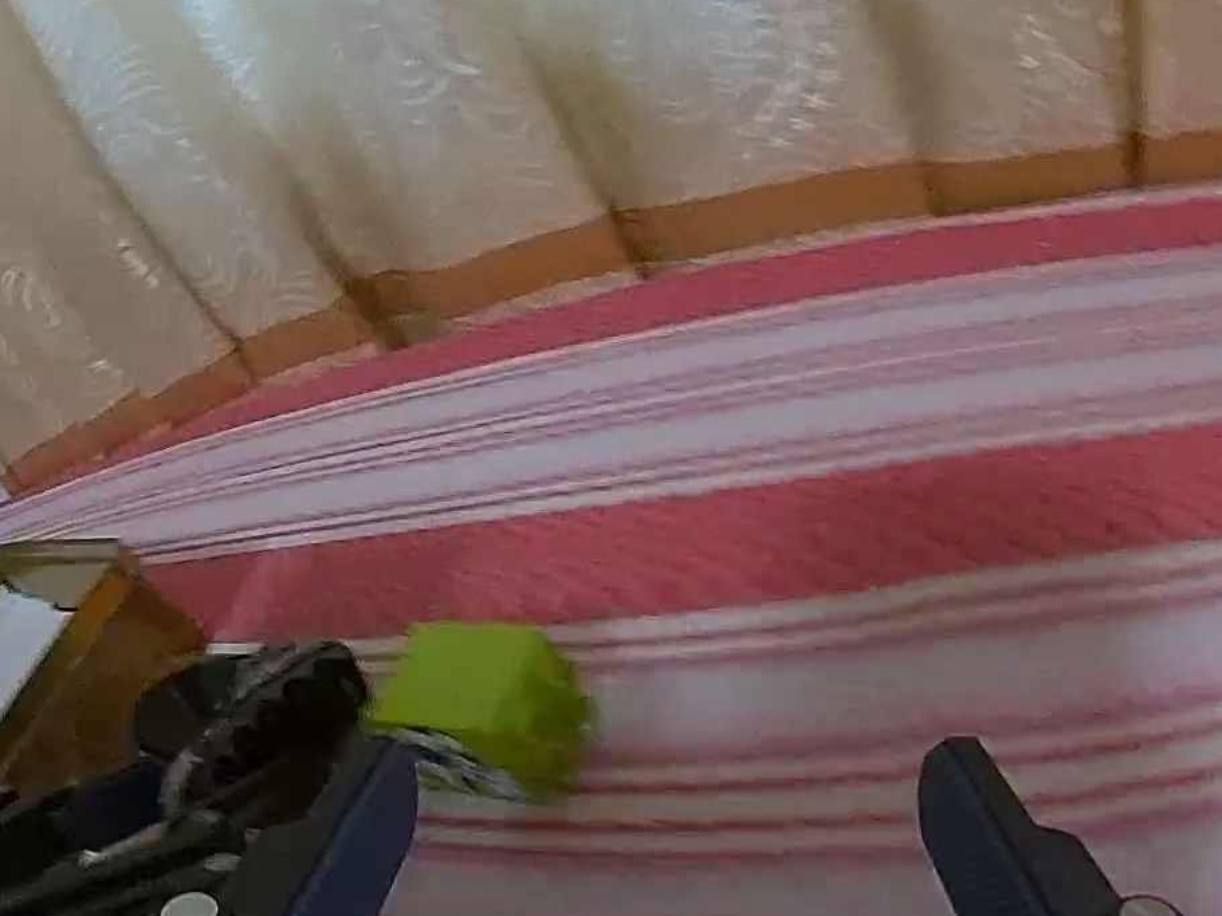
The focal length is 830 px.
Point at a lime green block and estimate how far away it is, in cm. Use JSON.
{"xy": [494, 684], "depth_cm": 18.0}
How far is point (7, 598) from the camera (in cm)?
33.5
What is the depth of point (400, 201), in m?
0.38
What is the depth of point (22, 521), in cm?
48.6
